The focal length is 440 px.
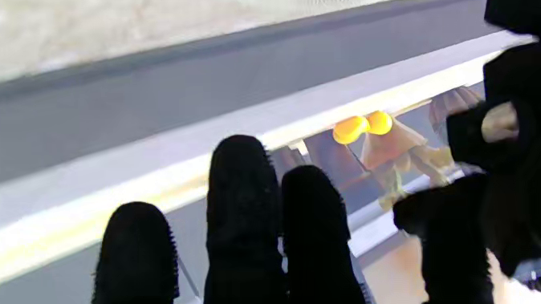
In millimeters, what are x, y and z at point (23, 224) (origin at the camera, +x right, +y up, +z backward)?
(-195, -60, -380)

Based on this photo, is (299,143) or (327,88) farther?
(327,88)

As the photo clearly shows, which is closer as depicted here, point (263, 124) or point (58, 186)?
point (58, 186)

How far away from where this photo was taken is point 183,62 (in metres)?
0.483

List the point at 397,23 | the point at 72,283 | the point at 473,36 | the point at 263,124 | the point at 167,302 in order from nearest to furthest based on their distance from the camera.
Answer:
the point at 167,302 < the point at 72,283 < the point at 263,124 < the point at 397,23 < the point at 473,36

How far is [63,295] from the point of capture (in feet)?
1.225

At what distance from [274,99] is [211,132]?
88 millimetres

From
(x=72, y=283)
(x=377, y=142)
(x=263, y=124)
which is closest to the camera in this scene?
(x=72, y=283)

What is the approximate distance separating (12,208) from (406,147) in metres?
0.422

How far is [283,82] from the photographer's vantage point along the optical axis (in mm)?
523

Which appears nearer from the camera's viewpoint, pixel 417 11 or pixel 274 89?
pixel 274 89

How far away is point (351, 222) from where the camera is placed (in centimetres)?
48.7

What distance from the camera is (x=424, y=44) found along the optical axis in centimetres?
64.3

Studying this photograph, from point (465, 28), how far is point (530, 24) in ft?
2.060

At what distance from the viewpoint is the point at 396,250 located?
0.500m

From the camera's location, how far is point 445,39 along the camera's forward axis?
66.5 cm

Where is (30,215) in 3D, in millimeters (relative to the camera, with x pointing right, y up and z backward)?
(-191, -53, -384)

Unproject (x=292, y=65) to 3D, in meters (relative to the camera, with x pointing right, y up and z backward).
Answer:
(0.029, 0.102, -0.537)

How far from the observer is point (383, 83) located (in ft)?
1.904

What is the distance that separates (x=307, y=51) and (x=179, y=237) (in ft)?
0.895

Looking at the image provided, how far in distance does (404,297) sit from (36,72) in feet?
1.416

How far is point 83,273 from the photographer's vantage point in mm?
384

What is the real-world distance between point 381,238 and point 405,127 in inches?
6.30
